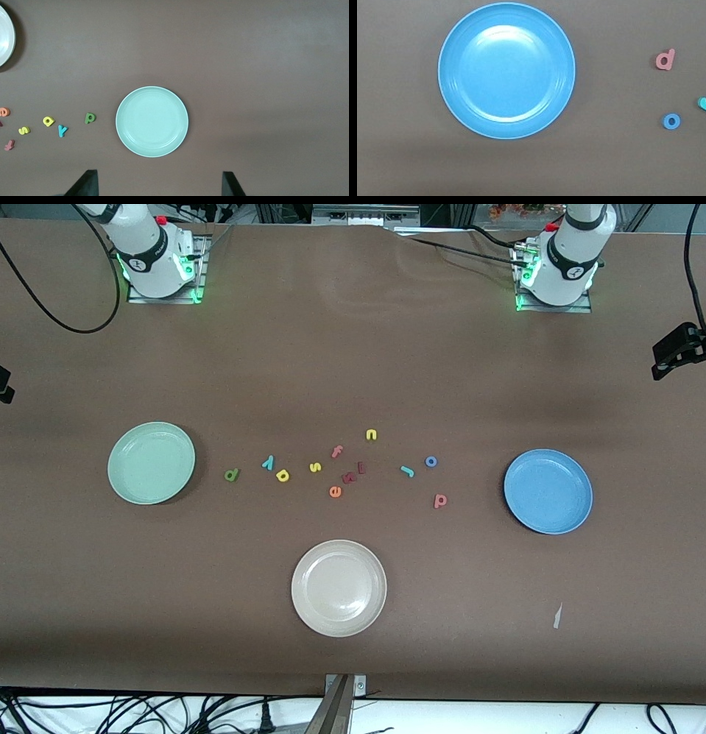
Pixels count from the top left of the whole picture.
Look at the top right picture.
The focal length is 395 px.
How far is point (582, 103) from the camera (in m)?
0.596
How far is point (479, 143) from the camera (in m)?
0.603
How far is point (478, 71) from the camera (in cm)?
58.3
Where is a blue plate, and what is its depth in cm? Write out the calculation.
Position in the image: (507, 71)
Endpoints: (437, 71), (575, 71)
Size in pixels = 575 − 437 = 138 px
Physical size ≈ 19.8 cm
Distance from the camera = focal length × physical size / size in pixels = 395 × 19.8 / 138 = 56.7 cm
